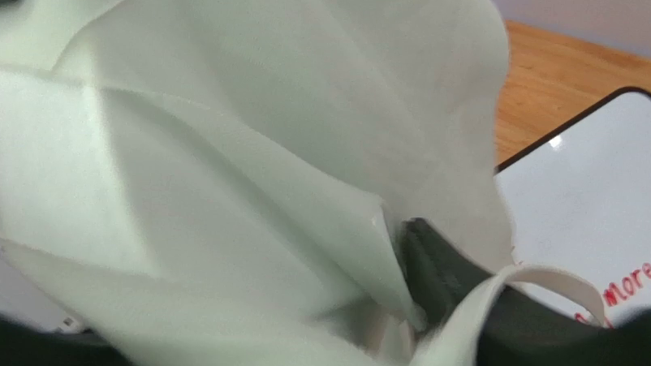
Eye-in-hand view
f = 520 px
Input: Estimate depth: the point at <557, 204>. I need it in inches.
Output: 16.1 in.
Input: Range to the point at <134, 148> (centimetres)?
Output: 7.2 cm.
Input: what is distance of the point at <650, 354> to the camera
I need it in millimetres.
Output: 32 mm.
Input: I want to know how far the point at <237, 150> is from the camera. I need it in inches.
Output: 3.3 in.
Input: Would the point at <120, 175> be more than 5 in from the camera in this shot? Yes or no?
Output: No.
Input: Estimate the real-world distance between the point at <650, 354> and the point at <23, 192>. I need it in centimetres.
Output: 7.0 cm.
